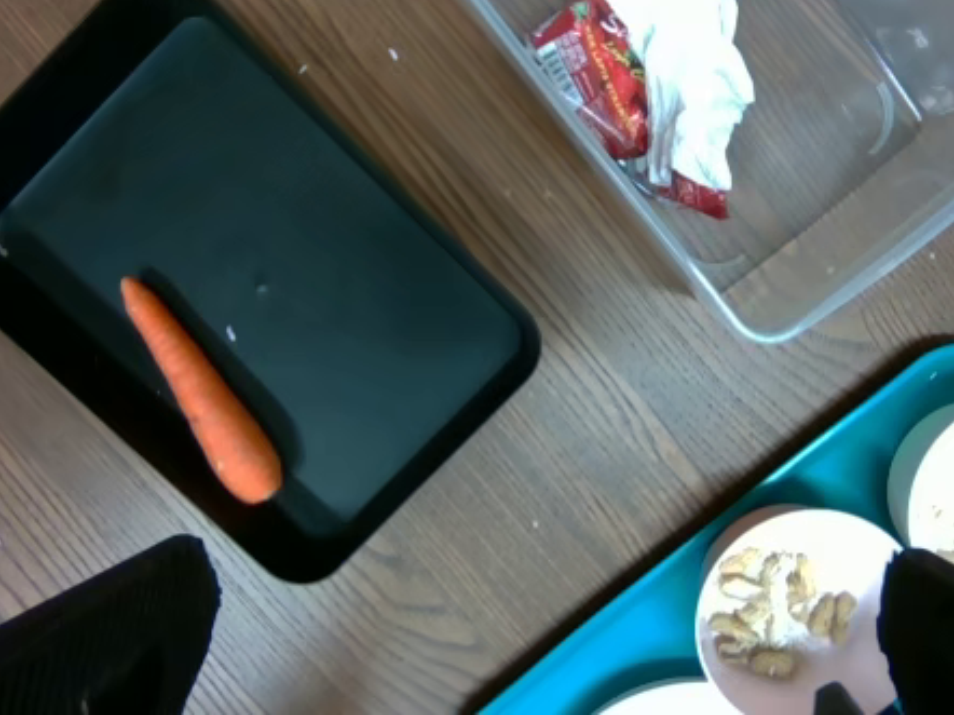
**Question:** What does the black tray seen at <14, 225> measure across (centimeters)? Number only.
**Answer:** 19.7

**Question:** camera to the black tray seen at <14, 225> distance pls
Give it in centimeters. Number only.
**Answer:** 37.1

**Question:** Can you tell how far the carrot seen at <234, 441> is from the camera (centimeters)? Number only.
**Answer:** 36.3

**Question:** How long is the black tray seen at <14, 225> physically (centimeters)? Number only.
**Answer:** 28.7

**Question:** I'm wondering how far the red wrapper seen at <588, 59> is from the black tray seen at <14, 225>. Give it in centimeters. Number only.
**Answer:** 31.6

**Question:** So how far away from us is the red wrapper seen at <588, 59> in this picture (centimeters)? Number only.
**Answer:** 34.9

